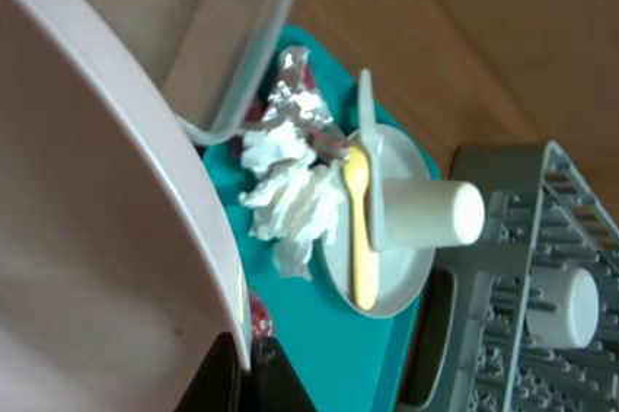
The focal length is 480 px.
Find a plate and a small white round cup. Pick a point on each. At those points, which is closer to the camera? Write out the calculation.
Plate: pixel (405, 264), depth ≈ 50.2 cm
Small white round cup: pixel (434, 208), depth ≈ 43.1 cm
Depths: 43.1 < 50.2
Answer: small white round cup
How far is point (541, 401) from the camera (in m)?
0.661
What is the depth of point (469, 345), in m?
0.485
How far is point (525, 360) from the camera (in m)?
0.643
